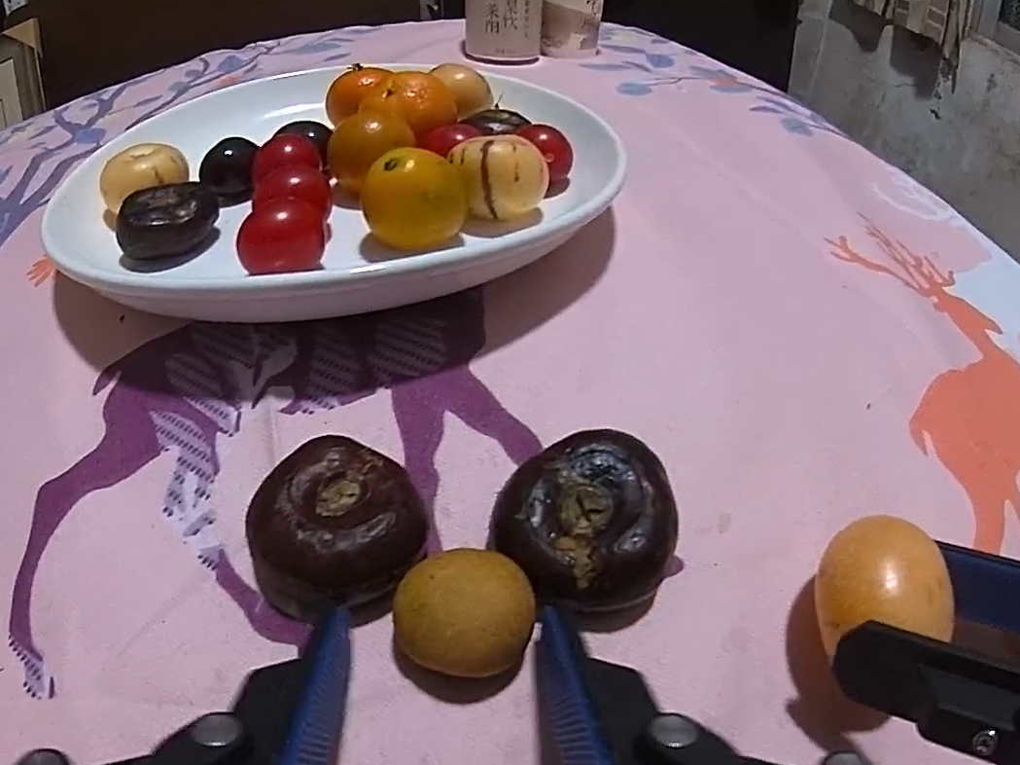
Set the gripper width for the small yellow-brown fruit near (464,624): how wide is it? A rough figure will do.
1 inch wide.
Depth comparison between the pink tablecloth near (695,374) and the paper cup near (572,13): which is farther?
The paper cup is more distant.
